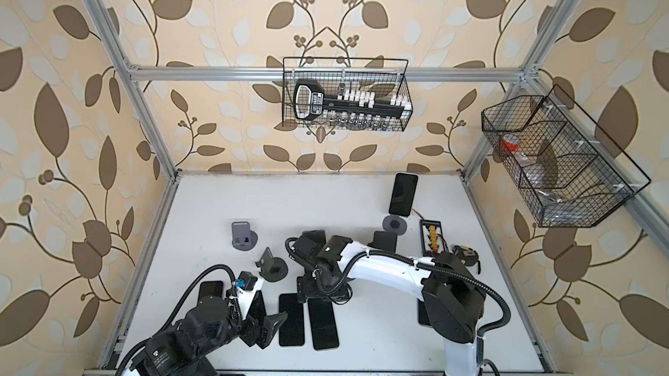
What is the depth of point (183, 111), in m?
1.06
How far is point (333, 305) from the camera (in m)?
0.89
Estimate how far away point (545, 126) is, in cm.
83.0
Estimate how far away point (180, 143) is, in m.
1.17
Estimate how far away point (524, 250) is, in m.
0.96
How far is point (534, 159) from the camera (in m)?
0.84
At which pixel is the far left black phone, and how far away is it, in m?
(205, 287), 0.934 m
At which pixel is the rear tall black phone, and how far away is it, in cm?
(401, 203), 99.6 cm
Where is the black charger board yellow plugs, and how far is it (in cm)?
(433, 241), 100.9 cm
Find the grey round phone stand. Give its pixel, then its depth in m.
(243, 238), 0.990 m
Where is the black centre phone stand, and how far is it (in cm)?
(319, 235), 90.8 cm
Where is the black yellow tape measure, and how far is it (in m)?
(466, 255), 0.961 m
